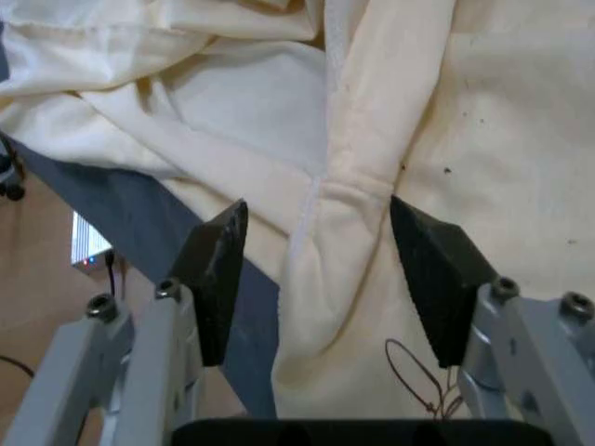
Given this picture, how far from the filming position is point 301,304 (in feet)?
0.498

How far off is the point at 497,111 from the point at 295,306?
0.389 feet

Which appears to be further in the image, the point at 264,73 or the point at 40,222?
the point at 40,222

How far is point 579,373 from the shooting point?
63 mm

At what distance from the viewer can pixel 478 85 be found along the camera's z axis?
0.144 meters

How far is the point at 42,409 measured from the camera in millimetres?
61

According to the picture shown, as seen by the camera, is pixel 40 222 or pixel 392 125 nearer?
pixel 392 125

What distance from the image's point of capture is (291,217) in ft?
0.599

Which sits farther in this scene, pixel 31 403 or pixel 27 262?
pixel 27 262

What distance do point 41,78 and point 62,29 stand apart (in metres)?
0.034

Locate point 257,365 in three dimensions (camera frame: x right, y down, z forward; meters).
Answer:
(-0.022, 0.065, 0.185)

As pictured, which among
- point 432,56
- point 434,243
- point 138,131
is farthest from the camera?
point 138,131

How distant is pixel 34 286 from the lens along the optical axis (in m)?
0.830

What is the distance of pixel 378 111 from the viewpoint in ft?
0.492

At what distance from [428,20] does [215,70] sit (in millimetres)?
154

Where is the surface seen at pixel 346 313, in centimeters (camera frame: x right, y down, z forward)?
(2.6, 3.4, 15.2)

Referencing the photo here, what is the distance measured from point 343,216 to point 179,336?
0.311 ft

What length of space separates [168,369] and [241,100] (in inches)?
7.03

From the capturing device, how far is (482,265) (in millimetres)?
94

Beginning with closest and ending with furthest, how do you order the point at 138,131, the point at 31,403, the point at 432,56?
the point at 31,403 < the point at 432,56 < the point at 138,131

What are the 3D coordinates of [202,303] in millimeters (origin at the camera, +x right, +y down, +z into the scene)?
(-28, 18, 92)

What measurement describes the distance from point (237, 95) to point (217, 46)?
36 mm

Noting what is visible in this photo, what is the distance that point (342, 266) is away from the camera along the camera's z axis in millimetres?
151
